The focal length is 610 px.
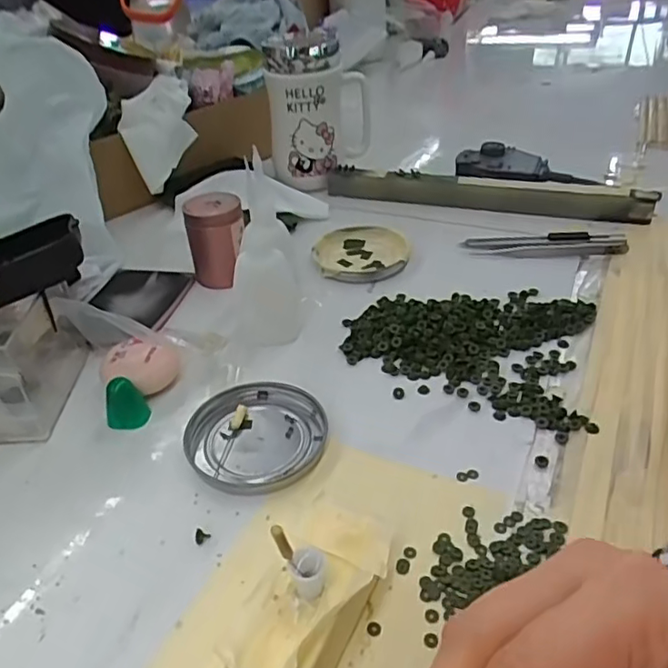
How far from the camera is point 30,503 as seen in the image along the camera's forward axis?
0.32 meters

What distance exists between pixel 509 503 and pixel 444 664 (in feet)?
0.50

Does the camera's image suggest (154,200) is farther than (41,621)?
Yes

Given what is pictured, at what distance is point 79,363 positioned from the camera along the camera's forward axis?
42.0 centimetres

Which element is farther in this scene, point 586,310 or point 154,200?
point 154,200

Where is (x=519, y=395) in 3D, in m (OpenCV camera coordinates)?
(0.112, 0.037, 0.369)

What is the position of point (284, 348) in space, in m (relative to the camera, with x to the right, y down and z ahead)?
(-0.034, 0.010, 0.419)

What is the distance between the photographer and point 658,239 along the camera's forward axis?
1.674 feet

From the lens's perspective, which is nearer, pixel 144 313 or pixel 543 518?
pixel 543 518

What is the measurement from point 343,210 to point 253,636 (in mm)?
441

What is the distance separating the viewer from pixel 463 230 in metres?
0.55

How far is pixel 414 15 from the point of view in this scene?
1.08m

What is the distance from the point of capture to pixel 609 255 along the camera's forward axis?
1.612 feet

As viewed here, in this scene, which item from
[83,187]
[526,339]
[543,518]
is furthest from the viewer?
[83,187]

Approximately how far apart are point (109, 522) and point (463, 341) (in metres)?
0.24

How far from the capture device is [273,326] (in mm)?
420

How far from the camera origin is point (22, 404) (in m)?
0.35

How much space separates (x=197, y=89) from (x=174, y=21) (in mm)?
464

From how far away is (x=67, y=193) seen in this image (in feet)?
1.67

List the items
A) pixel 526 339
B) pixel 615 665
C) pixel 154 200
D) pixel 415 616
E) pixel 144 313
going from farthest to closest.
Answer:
pixel 154 200 > pixel 144 313 > pixel 526 339 > pixel 415 616 > pixel 615 665

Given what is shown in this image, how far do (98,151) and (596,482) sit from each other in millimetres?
521

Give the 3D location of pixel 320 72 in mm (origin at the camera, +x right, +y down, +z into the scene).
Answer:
(-13, -241, 564)

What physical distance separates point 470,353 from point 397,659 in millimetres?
200
